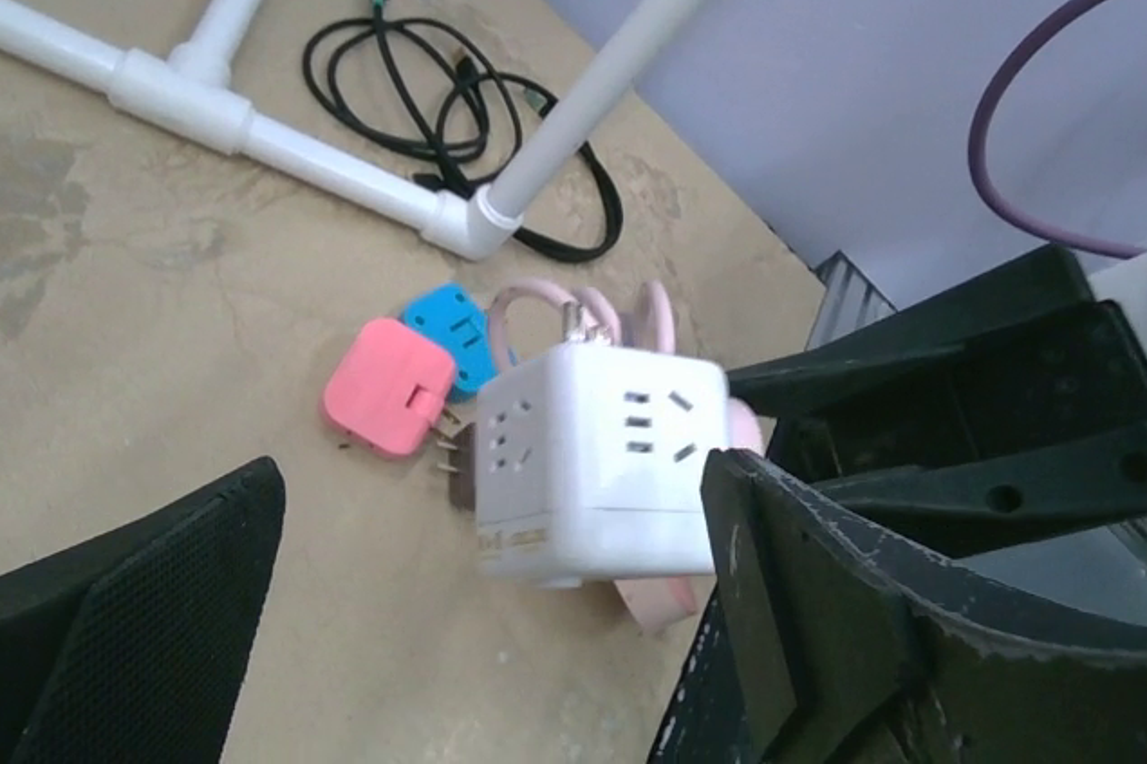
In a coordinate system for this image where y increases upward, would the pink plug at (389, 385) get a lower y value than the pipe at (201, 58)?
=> yes
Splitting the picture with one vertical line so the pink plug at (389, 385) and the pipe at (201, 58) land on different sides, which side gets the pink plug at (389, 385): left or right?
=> right
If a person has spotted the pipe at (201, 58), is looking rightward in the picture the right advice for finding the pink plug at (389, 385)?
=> yes
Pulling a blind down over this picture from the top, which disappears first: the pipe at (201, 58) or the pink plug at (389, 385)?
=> the pipe
